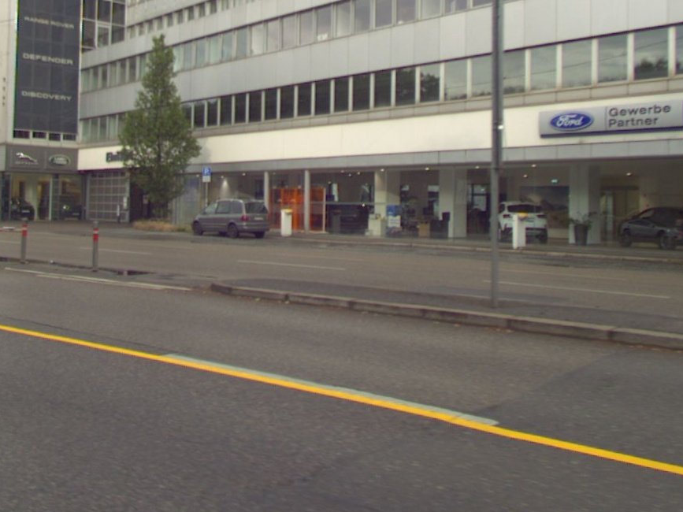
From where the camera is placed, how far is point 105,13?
54784 mm

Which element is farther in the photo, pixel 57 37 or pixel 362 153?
pixel 57 37

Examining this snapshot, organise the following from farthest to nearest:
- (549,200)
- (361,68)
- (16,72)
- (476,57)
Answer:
1. (16,72)
2. (549,200)
3. (361,68)
4. (476,57)

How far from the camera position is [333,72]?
3616 centimetres

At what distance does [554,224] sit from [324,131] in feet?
39.8

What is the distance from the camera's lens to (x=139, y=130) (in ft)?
132

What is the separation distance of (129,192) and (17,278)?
3825 centimetres

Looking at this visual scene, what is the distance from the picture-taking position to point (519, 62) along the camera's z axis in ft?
104

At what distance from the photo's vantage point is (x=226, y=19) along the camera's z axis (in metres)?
41.6

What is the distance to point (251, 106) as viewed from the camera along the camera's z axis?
43589mm

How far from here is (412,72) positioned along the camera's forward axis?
34.6m

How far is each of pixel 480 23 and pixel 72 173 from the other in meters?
33.3

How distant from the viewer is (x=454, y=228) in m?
36.6

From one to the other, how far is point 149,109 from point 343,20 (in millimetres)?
11498

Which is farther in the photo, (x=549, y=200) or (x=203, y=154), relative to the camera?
(x=203, y=154)

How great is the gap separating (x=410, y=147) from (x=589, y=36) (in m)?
8.32

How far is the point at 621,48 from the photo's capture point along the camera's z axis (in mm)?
29131

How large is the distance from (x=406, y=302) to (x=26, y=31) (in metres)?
48.7

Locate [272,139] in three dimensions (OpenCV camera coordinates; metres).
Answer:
(-3.48, -5.66, 39.16)

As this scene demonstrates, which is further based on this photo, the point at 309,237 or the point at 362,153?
the point at 309,237

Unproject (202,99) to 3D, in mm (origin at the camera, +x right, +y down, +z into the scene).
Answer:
(-7823, -8559, 43275)

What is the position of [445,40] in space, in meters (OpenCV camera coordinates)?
(4.13, -8.40, 31.78)

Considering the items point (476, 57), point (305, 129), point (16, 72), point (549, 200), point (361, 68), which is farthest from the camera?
point (16, 72)
